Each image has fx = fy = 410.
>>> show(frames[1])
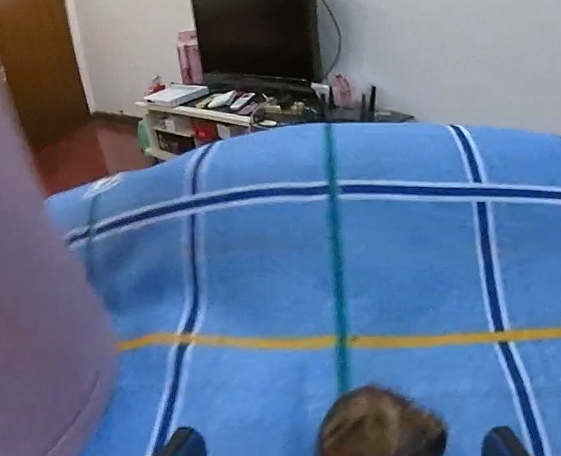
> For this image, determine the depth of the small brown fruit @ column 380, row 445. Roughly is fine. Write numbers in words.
four inches
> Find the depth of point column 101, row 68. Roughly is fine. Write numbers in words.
one hundred thirty inches
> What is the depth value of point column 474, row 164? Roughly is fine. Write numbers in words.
eight inches
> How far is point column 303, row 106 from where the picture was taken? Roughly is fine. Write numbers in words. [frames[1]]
fifty-nine inches
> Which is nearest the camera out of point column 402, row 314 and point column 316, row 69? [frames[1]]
point column 402, row 314
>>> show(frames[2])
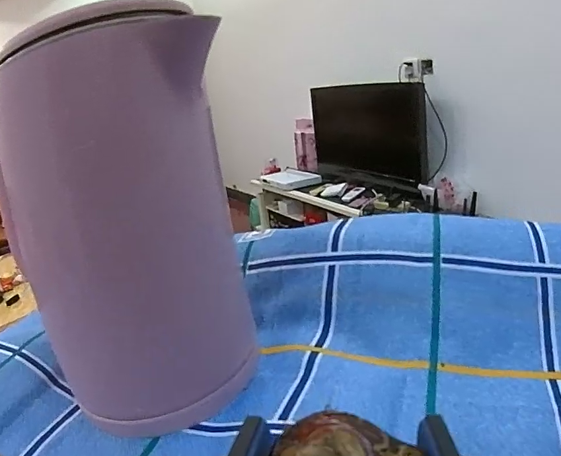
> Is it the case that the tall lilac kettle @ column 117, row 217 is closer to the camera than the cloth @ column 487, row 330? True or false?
true
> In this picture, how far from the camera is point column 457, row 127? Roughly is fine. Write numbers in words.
sixty-one inches
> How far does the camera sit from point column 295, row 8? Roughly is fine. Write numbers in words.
ninety-three inches
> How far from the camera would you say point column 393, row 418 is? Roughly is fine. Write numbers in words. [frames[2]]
seven inches
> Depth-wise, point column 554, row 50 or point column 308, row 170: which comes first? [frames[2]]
point column 554, row 50
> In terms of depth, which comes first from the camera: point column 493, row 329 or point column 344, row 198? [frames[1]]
point column 493, row 329
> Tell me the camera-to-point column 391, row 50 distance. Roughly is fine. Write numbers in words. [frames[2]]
seventy inches
